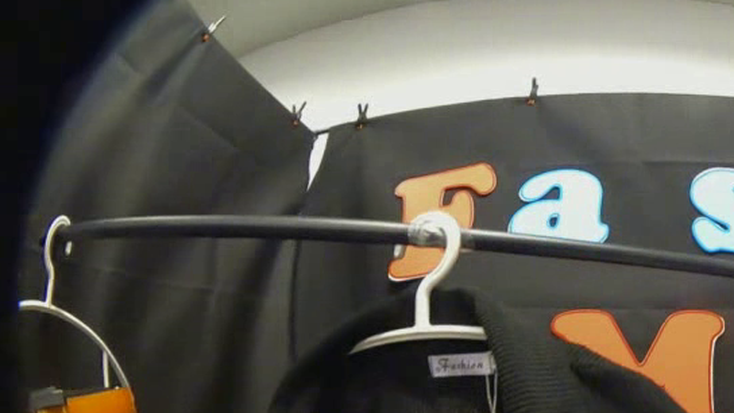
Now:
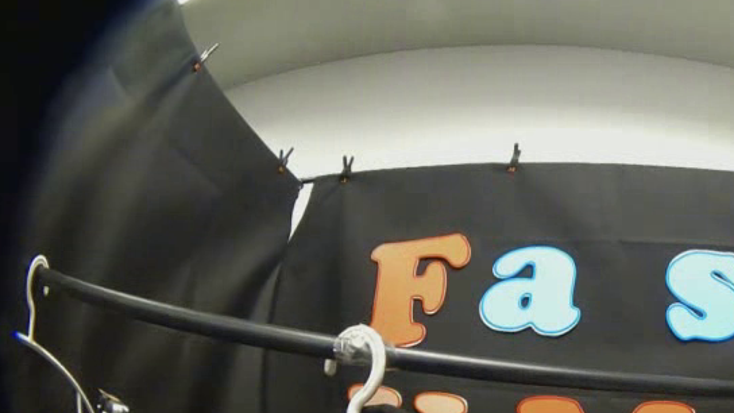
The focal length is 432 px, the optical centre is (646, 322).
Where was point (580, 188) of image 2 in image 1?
[600, 114]
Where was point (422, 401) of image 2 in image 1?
hidden
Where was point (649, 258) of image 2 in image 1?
[673, 176]
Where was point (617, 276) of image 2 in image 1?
[642, 193]
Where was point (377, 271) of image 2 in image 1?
[401, 206]
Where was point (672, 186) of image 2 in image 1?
[690, 111]
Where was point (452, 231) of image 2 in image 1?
[476, 161]
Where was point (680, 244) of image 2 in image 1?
[702, 163]
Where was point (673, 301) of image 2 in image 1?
[698, 215]
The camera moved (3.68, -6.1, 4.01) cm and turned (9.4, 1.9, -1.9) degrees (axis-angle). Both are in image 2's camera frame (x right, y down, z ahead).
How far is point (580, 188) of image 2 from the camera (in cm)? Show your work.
In image 1: (600, 114)
Lens distortion: too large to triangulate
Depth ≈ 115.9 cm
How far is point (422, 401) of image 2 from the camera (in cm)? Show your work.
In image 1: hidden, so can't triangulate
Depth ≈ 88.7 cm
